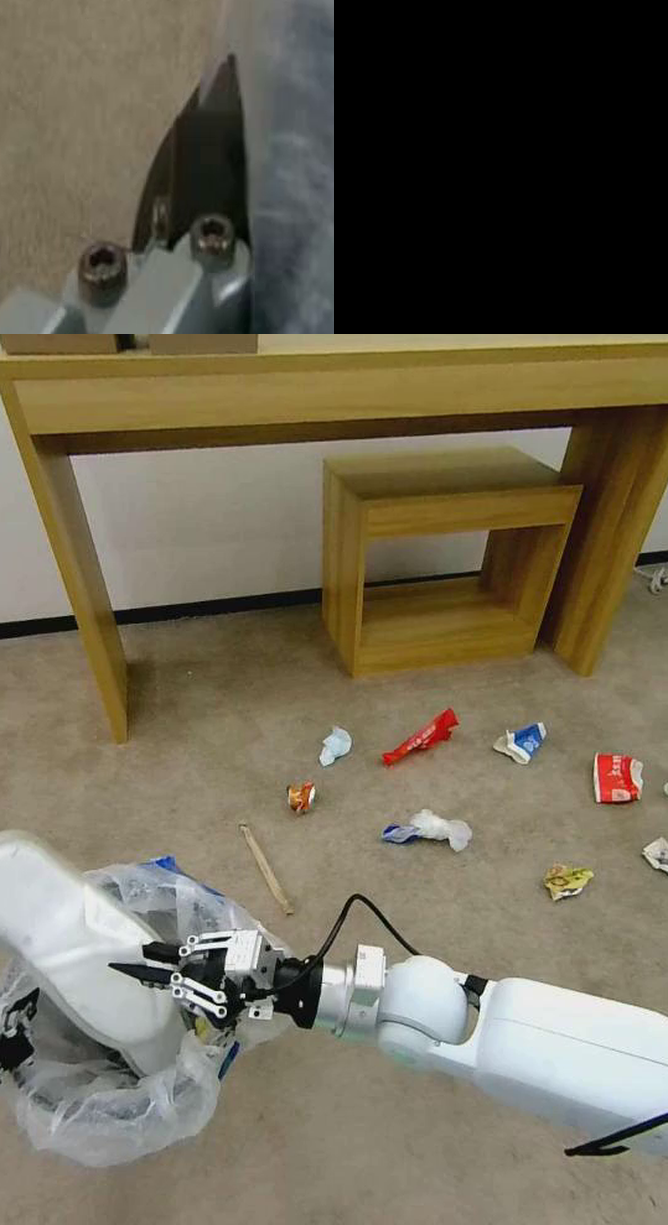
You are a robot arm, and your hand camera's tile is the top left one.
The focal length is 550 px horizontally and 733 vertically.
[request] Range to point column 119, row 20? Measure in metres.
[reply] 0.539
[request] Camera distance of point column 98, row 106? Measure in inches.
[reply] 19.8
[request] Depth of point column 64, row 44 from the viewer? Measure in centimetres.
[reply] 51.5
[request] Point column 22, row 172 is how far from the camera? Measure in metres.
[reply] 0.468
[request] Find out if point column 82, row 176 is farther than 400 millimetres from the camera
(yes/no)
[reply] yes
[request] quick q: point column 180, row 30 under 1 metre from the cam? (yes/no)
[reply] yes
